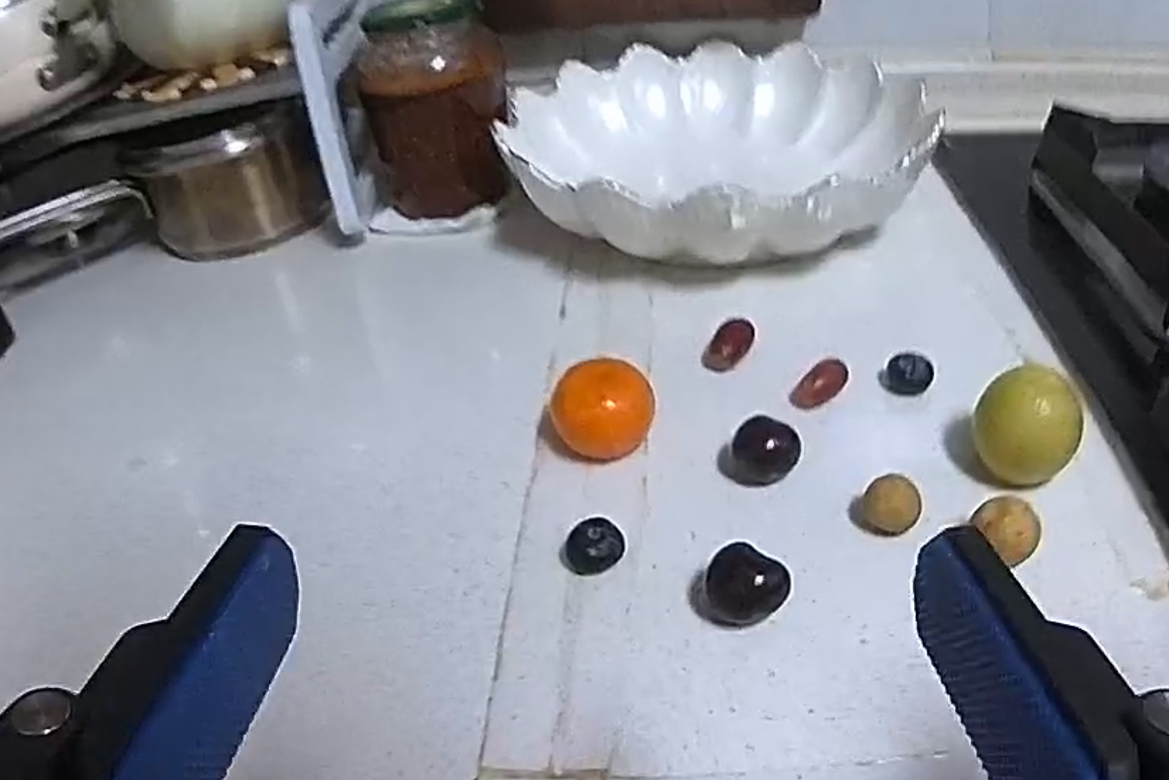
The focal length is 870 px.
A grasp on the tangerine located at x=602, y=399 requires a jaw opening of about 4.4 centimeters.
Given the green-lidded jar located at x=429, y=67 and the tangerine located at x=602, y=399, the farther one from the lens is the green-lidded jar.
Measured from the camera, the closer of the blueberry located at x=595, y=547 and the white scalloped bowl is the blueberry.
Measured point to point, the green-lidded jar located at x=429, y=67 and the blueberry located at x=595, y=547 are 34.8 centimeters apart.
